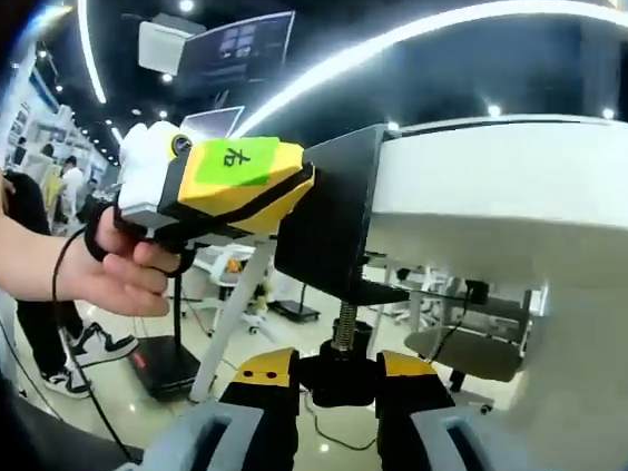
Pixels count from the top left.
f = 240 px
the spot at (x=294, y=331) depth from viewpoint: 177 cm
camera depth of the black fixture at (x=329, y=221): 8 cm
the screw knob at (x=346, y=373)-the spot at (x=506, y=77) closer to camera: The screw knob at (x=346, y=373)
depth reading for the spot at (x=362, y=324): 147 cm
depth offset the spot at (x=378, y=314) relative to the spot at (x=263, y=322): -63 cm
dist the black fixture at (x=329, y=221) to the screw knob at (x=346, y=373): 6 cm
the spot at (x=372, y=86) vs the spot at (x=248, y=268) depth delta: 189 cm
